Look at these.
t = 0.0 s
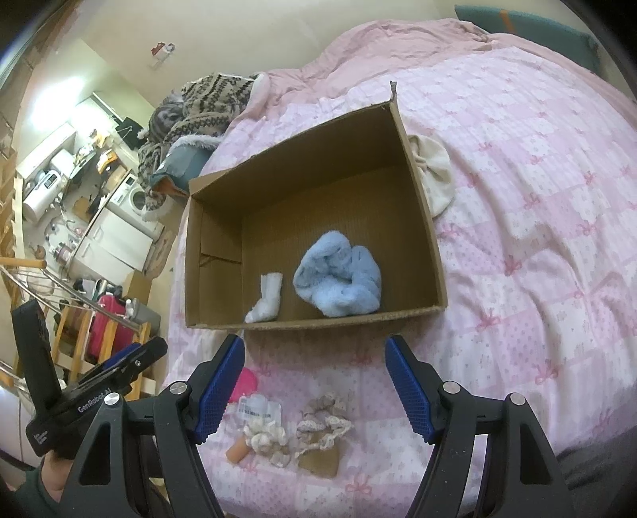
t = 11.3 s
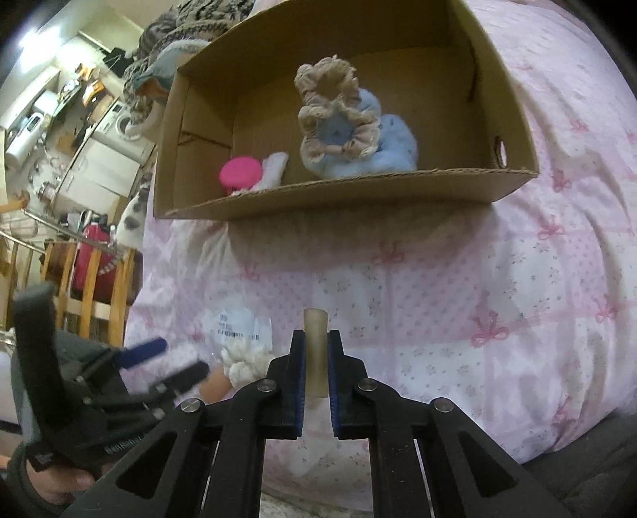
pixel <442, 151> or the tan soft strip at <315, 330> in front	the tan soft strip at <315, 330>
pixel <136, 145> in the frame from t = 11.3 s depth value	1927 mm
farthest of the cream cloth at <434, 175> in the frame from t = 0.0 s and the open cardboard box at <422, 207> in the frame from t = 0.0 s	the cream cloth
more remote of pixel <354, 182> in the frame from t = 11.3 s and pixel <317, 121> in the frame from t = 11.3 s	pixel <317, 121> in the frame from t = 11.3 s
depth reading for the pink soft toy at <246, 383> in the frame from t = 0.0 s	271 mm
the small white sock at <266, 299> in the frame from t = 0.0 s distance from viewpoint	316 mm
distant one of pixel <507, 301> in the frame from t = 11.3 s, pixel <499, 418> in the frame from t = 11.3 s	pixel <507, 301> in the frame from t = 11.3 s
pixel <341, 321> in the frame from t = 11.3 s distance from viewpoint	177 mm
